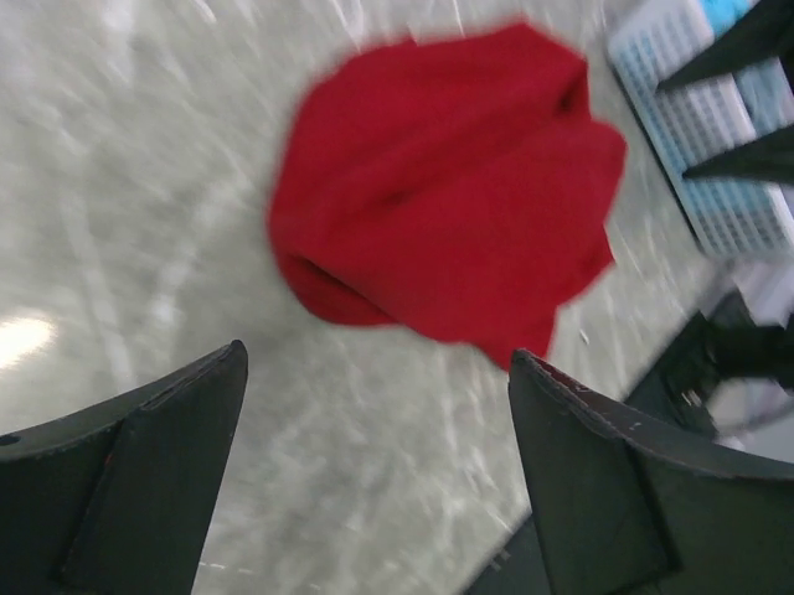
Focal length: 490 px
Would the red cloth go between two walls 100 mm apart?
Answer:
no
Looking at this photo, what's the depth of the red cloth? Answer in millimeters. Leave out the unit.
Answer:
284
